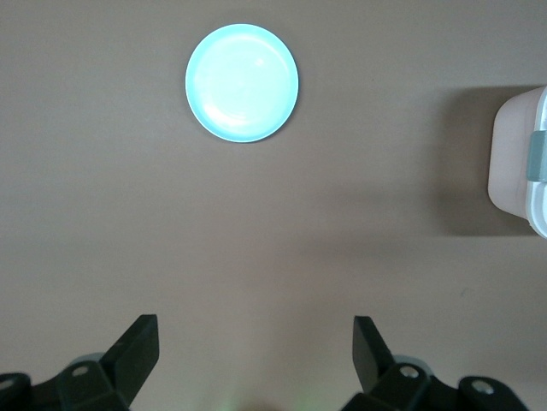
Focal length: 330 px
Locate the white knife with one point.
I don't see a white knife.

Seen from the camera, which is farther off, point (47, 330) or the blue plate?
point (47, 330)

